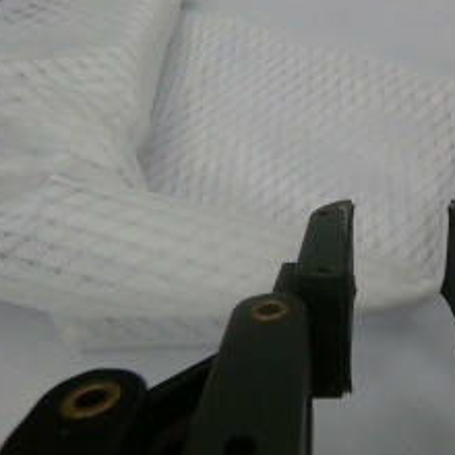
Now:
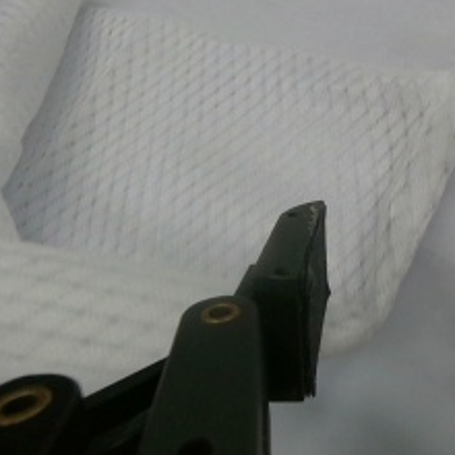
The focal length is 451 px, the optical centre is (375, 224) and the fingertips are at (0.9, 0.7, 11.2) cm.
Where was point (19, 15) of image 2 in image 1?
[143, 18]
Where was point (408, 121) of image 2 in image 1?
out of view
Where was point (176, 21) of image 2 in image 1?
[259, 27]
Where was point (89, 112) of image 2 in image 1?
[185, 102]
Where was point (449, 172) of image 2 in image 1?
out of view
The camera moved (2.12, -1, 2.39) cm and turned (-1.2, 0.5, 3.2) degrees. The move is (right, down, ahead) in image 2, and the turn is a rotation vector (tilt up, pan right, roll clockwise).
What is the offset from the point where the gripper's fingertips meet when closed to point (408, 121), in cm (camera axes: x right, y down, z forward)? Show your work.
Same point in image 1: out of view, so can't triangulate
Depth by eye ~ 15.3 cm
Right of the camera = (x - centre x) * depth / focal length = (408 - 375) * 15.3 / 451 = 1.1 cm
Down from the camera = (y - centre y) * depth / focal length = (121 - 224) * 15.3 / 451 = -3.5 cm
From the fingertips = (right, down, depth) - fingertips = (1.1, -3.5, 15.3) - (0.9, 0.7, 11.2) = (0.2, -4.2, 4.1) cm
Between the fingers? no
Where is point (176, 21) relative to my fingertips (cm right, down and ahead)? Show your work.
Same point in image 1: (259, 27)
Lens distortion: small
Corrected for the turn = (259, 27) rotated by (1.2, -0.5, -3.2) degrees = (242, 22)
Parallax in x = 242 - 176 = 66 px
Pixels from centre = 242 - 375 = -133 px
Depth = (focal length * move right - pixels from centre * move ahead) / parallax = (451 * 2.12 - (-133) * 2.39) / 66 = (956.12 - (-317.87)) / 66 = 1273.99 / 66 = 19.3 cm
Right of the camera = (x - centre x) * depth / focal length = (176 - 375) * 19.3 / 451 = -8.5 cm
Down from the camera = (y - centre y) * depth / focal length = (21 - 224) * 19.3 / 451 = -8.7 cm
From the fingertips = (right, down, depth) - fingertips = (-8.5, -8.7, 19.3) - (0.9, 0.7, 11.2) = (-9.4, -9.4, 8.1) cm
Between the fingers? no
